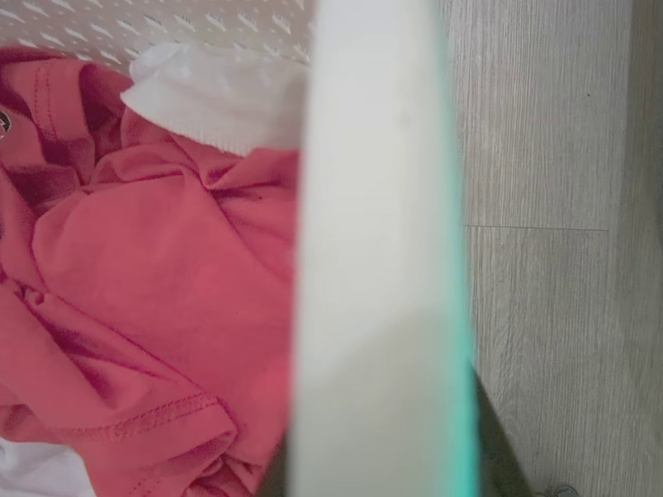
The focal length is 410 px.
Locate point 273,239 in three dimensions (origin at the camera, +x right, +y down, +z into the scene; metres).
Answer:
(-0.017, -0.003, 0.129)

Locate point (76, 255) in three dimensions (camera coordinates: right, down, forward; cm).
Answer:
(-7.7, 0.2, 13.5)

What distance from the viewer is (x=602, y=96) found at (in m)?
0.315

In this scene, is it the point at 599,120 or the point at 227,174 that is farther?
the point at 599,120

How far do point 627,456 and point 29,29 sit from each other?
1.505ft

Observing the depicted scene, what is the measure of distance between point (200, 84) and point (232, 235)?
0.162 ft

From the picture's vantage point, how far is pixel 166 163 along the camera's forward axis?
0.144 metres

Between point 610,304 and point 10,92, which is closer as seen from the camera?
point 10,92

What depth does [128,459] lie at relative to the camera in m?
0.124

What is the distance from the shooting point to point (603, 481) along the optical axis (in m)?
0.311

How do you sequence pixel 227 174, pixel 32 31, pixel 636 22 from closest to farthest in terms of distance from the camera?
pixel 227 174
pixel 32 31
pixel 636 22

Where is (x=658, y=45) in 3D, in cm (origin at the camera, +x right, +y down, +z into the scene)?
(28.0, -17.5, 30.1)

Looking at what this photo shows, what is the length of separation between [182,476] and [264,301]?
61 millimetres

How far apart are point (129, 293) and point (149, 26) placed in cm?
8.9

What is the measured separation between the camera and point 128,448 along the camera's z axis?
123 mm

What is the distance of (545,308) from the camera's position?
0.327m

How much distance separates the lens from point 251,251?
0.412 ft

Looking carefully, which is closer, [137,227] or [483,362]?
[137,227]

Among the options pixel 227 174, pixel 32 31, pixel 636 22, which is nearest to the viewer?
pixel 227 174

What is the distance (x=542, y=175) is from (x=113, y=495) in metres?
0.347

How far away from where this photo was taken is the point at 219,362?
0.422 ft

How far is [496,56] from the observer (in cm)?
34.0
